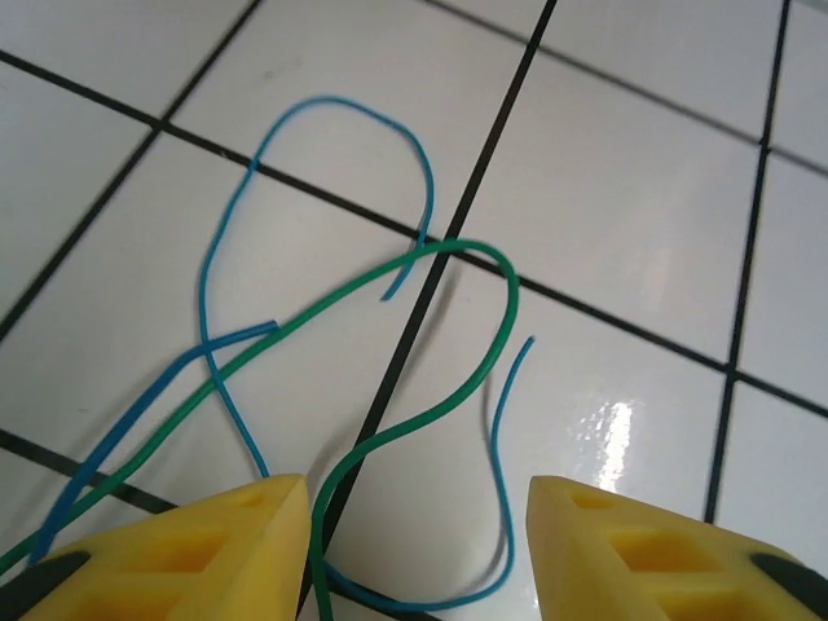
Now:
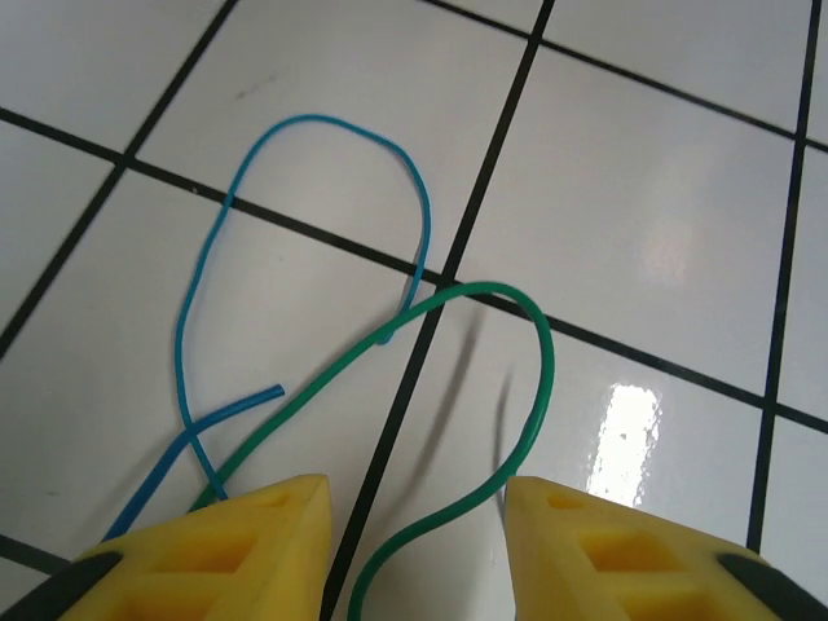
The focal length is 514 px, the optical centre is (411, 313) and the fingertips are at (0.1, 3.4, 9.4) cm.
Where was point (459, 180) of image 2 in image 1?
[461, 162]
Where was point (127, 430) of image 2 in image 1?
[147, 343]
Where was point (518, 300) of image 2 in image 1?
[496, 260]
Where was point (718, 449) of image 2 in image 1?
[685, 408]
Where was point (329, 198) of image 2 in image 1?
[344, 169]
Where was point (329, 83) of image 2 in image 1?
[346, 71]
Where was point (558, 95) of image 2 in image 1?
[553, 96]
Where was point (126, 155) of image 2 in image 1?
[162, 121]
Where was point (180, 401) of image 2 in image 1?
[201, 322]
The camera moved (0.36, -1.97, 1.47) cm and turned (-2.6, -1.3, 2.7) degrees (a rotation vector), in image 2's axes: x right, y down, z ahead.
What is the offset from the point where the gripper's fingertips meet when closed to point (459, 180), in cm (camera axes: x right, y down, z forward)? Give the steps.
Match in image 1: (461, 162)
Lens distortion: small
With the camera's turn undone = (461, 162) rotated by (2.6, 1.3, -2.7) degrees = (466, 133)
Disparity in y = 133 - 180 = -47 px
Pixels from centre = 133 - 313 = -180 px
Depth = (focal length · move down - pixels from centre · move ahead) / disparity = (514 · (-1.97) - (-180) · 1.47) / (-47) = (-1012.58 - (-264.6)) / (-47) = -747.98 / (-47) = 15.9 cm
Right of the camera = (x - centre x) · depth / focal length = (459 - 411) · 15.9 / 514 = 1.5 cm
Down from the camera = (y - centre y) · depth / focal length = (180 - 313) · 15.9 / 514 = -4.1 cm
Offset = (right, down, depth) - fingertips = (1.5, -4.1, 15.9) - (0.1, 3.4, 9.4) = (1.4, -7.5, 6.5) cm
Would closing now pinch that exact spot? no
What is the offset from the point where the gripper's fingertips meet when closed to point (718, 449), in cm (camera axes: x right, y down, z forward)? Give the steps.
Match in image 1: (685, 408)
Lens distortion: small
With the camera's turn undone = (685, 408) rotated by (2.6, 1.3, -2.7) degrees = (702, 372)
Disparity in y = 372 - 449 = -77 px
Pixels from centre = 372 - 313 = 59 px
Depth = (focal length · move down - pixels from centre · move ahead) / disparity = (514 · (-1.97) - 59 · 1.47) / (-77) = (-1012.58 - 86.73) / (-77) = -1099.31 / (-77) = 14.3 cm
Right of the camera ≈ 8.7 cm
Down from the camera ≈ 3.8 cm
Offset = (right, down, depth) - fingertips = (8.7, 3.8, 14.3) - (0.1, 3.4, 9.4) = (8.6, 0.4, 4.9) cm
Would closing now pinch that exact spot? no
